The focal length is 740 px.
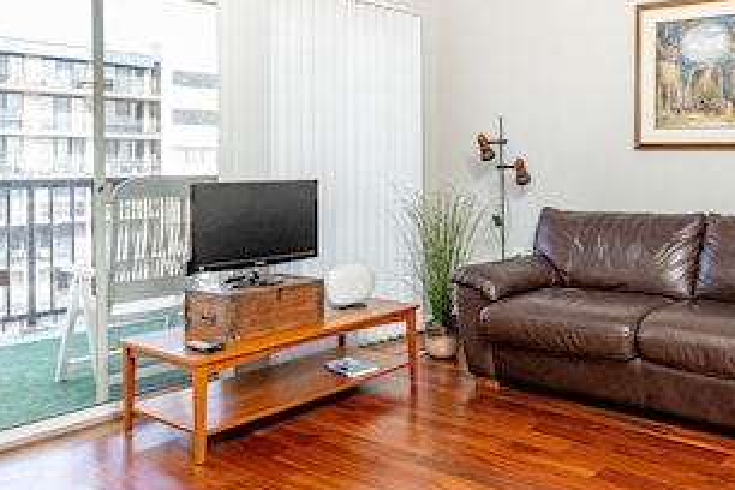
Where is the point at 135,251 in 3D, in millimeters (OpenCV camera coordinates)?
(-1057, 3, 3846)

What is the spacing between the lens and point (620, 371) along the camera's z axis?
3.19m

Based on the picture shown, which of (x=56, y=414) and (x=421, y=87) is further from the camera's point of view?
(x=421, y=87)

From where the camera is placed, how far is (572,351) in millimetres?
3292

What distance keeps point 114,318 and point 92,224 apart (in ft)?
1.51

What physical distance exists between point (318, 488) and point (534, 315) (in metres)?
1.20

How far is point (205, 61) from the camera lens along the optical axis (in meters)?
3.97

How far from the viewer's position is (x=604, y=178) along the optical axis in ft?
13.6

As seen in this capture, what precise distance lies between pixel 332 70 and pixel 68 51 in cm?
132

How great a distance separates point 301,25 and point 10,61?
4.43 ft

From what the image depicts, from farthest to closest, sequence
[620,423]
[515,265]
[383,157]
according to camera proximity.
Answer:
[383,157]
[515,265]
[620,423]

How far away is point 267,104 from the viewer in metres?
4.04

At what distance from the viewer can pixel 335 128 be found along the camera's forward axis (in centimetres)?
436

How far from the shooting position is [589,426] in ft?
10.5

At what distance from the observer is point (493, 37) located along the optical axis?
15.1 feet

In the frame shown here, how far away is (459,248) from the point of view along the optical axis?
4806mm

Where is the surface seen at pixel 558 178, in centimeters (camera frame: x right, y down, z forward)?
(117, -40, 438)

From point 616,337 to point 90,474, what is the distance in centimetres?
210

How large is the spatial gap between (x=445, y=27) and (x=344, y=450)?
2.94 metres

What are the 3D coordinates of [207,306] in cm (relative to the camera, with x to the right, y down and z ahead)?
(-63, 23, 334)

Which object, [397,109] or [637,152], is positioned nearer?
[637,152]

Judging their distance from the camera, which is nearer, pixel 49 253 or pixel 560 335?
pixel 560 335

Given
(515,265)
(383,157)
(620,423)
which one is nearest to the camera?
(620,423)
